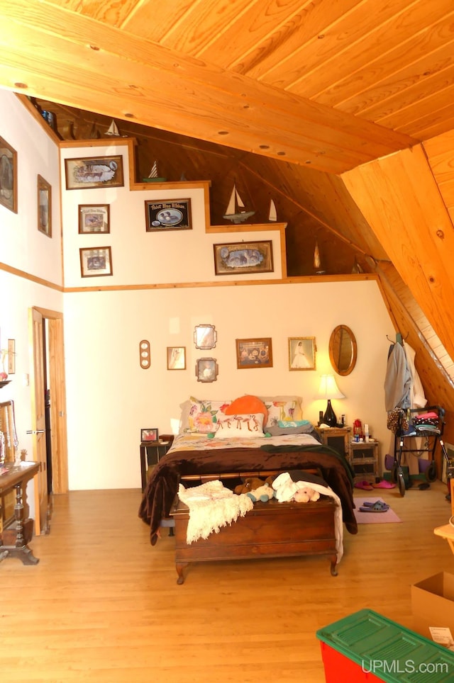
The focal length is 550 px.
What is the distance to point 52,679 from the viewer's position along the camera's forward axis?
2.75 meters

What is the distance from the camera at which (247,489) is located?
4.11 metres

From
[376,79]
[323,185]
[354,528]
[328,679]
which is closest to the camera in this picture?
[376,79]

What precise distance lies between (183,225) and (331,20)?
17.5 ft

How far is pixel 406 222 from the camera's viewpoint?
2217 mm

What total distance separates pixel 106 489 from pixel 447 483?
154 inches

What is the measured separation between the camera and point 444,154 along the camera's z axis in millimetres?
1975

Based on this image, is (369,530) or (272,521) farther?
(369,530)

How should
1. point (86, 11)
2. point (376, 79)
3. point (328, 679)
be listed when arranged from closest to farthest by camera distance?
point (86, 11)
point (376, 79)
point (328, 679)

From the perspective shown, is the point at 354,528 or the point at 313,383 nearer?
the point at 354,528

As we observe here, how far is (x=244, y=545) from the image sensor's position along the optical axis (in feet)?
12.6

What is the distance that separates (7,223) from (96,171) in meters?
2.09

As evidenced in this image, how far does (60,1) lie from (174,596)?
3436 mm

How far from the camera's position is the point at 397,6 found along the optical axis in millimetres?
1306

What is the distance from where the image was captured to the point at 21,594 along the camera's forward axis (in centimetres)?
372

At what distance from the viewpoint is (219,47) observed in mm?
1421

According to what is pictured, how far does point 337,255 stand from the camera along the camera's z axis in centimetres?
696

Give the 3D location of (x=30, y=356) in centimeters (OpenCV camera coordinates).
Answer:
(-183, 14, 509)

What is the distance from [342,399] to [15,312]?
382 cm

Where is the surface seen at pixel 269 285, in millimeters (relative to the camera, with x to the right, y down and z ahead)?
(520, -683, 6625)

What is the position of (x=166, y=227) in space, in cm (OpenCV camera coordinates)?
(-73, -139, 662)

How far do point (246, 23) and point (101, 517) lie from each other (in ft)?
16.2

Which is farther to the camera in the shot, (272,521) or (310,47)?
(272,521)
